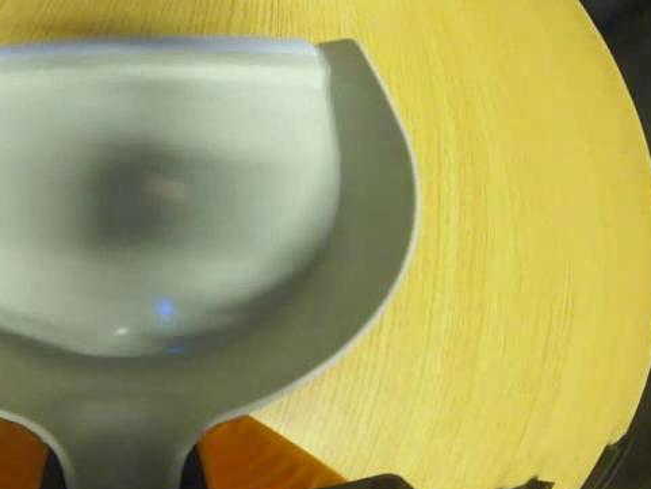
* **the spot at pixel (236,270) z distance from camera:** 7in
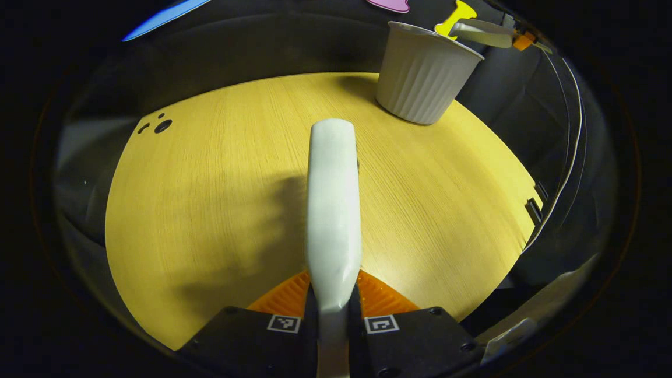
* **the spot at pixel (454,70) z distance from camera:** 8in
